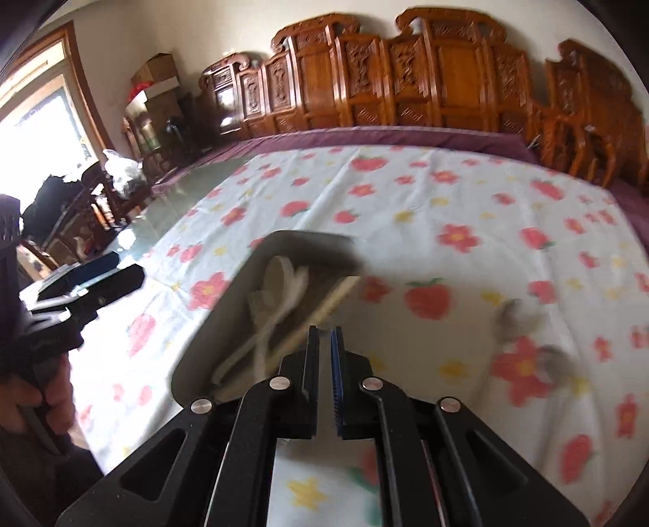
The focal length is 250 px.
pixel (134, 314) camera range	328 mm
pixel (234, 222) depth estimate	431 mm
pixel (211, 154) camera distance	1384 mm
dist pixel (222, 409) to pixel (211, 154)	1696 mm
dist pixel (234, 222) to pixel (236, 232)	37 mm
